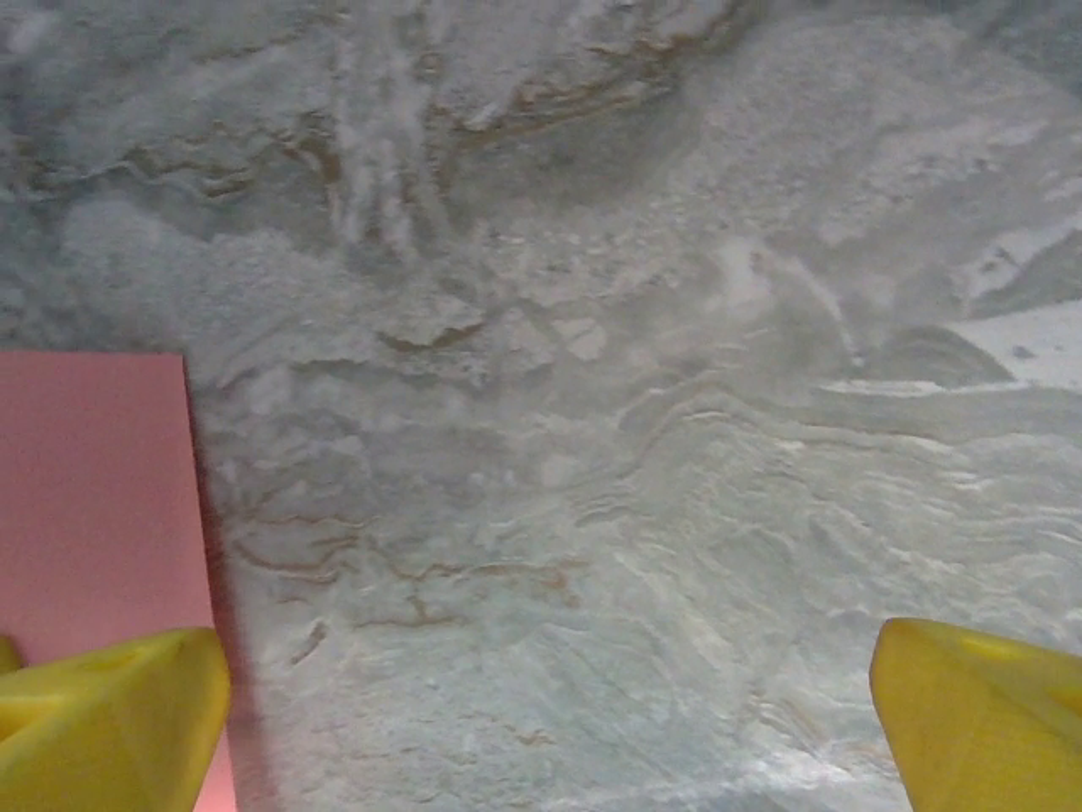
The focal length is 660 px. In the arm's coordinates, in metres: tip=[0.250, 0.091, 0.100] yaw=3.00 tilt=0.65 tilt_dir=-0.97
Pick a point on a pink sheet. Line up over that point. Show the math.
Pink sheet: pixel (103, 557)
Going straight down, the gripper lands at: (704, 544)
Error right in the picture ~ -0.204 m
Error up in the picture ~ -0.012 m
Picture right, in the arm's axes = (cos(yaw), sin(yaw)) = (cos(3.00), sin(3.00)) = (-0.990, 0.141)
Picture up, in the arm's axes = (-sin(yaw), cos(yaw)) = (-0.141, -0.990)
Move = error right * picture right + error up * picture up = -0.204 * (-0.990, 0.141) + (-0.012) * (-0.141, -0.990) = (0.204, -0.017) m
Goal = tip + move = (0.250, 0.091) + (0.204, -0.017) = (0.454, 0.074) m
Distance to move = sqrt(0.204**2 + (-0.017)**2) = 0.205 m
Already lined up (within 0.02 m)? 0.205 >= 0.02, so no
